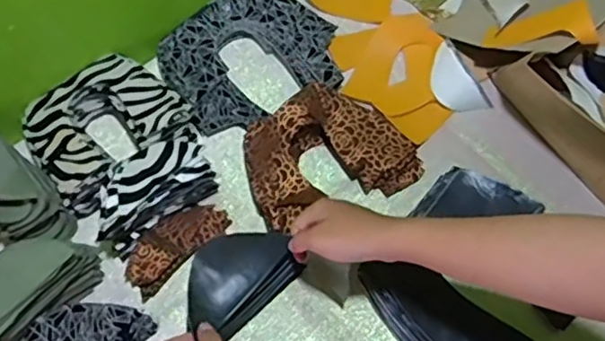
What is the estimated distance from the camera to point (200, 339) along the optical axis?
1.870ft

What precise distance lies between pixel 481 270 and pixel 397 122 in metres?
0.290

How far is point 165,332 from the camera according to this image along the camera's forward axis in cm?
63.7

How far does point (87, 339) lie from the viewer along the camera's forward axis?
0.613 m

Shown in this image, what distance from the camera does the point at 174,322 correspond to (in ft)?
2.115

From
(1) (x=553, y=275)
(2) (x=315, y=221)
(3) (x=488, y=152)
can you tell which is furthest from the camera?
(3) (x=488, y=152)

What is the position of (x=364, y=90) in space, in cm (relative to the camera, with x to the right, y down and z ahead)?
(7.5, -9.7, 77.0)

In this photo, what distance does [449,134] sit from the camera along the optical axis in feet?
2.416

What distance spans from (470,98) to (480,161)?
7.6 centimetres

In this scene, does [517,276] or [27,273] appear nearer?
[517,276]

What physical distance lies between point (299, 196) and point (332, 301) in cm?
11.3

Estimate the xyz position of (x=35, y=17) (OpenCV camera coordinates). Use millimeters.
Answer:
(-269, -154, 643)

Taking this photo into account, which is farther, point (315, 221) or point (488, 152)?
point (488, 152)

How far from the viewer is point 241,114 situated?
73.0cm

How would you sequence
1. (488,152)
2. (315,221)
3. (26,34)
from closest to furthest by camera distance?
(315,221) < (26,34) < (488,152)

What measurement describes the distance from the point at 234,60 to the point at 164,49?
85 mm

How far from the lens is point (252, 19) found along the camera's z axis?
0.775 metres

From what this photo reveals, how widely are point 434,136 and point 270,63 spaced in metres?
0.218

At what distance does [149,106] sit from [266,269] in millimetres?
229

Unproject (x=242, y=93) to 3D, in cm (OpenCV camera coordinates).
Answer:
(-7.0, -9.0, 75.1)

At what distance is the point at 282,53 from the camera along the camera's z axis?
76.4 centimetres

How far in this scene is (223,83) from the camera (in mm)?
746

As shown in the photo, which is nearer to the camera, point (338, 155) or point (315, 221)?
point (315, 221)
